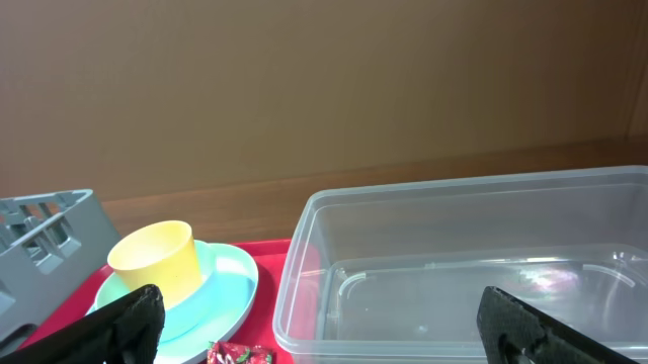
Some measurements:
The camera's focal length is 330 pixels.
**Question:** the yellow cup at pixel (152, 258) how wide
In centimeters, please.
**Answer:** approx. 7 cm

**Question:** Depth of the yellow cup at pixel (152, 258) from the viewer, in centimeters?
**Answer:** approx. 31 cm

